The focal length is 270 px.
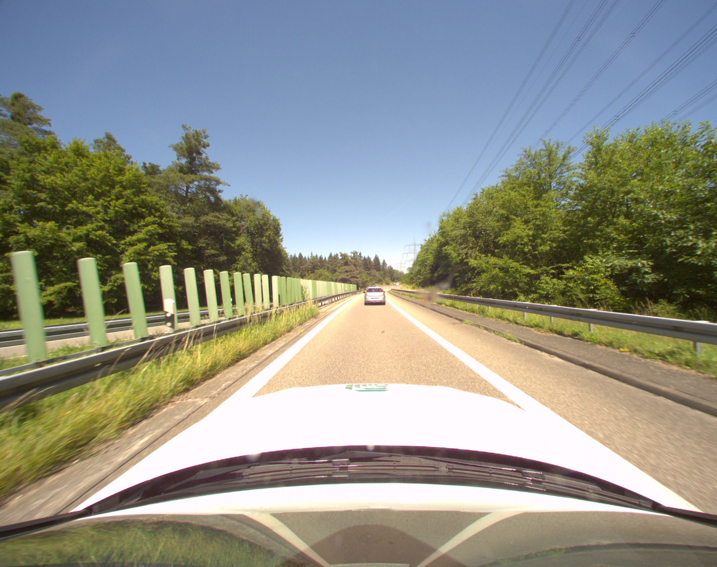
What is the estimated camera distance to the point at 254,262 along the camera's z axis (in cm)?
3498

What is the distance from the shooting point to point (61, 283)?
2078 centimetres

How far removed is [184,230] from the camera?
28.7m

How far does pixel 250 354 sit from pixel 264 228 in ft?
101

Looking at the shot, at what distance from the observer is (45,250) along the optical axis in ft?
66.6

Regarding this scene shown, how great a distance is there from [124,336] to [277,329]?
444cm

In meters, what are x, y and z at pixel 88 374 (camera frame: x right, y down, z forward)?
(-3.10, 1.03, 3.03)

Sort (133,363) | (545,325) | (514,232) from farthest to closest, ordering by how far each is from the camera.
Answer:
(514,232)
(545,325)
(133,363)

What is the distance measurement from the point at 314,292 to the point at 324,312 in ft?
8.63

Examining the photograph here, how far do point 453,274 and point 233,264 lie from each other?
28.5 m

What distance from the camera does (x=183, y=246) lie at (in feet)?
91.2

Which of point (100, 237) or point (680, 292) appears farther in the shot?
point (100, 237)

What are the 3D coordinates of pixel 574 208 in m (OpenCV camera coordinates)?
(12.42, -4.25, 15.76)

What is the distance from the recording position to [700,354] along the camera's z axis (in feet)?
13.6

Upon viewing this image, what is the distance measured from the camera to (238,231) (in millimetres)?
36302

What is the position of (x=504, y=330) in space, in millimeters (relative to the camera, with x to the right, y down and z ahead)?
(4151, 1399, 7895)

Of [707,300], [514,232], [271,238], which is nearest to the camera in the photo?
[707,300]

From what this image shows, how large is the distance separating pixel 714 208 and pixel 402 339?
1152cm

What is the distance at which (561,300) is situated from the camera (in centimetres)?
1298

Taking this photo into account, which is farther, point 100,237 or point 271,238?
point 271,238

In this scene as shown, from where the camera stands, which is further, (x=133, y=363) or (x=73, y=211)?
(x=73, y=211)

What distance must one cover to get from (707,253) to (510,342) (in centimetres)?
701

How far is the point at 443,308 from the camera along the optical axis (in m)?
15.7
